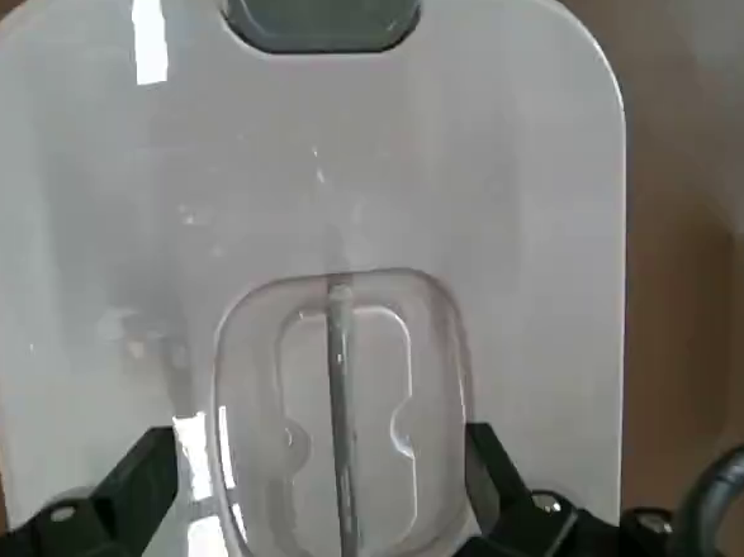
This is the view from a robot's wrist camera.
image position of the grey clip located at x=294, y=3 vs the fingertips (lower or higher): higher
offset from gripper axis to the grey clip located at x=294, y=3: 1 cm to the left, then 13 cm up
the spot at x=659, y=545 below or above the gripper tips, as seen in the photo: below
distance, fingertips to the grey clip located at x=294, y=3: 13 cm
